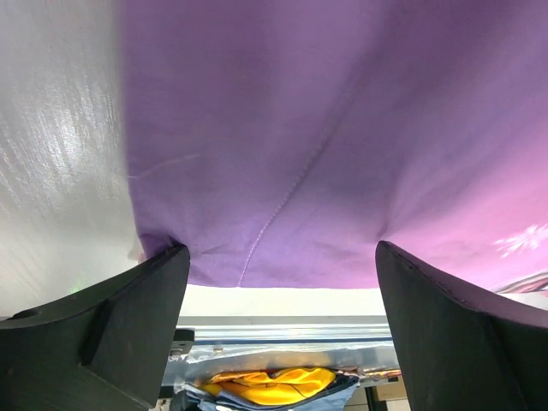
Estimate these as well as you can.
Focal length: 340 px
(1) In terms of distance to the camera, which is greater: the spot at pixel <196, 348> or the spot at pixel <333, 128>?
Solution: The spot at pixel <196, 348>.
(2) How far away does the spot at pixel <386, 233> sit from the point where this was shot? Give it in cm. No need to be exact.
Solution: 14 cm.
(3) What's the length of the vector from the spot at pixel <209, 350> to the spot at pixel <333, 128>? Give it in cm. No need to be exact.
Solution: 33 cm.
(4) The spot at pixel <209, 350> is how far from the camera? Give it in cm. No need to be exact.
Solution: 35 cm.
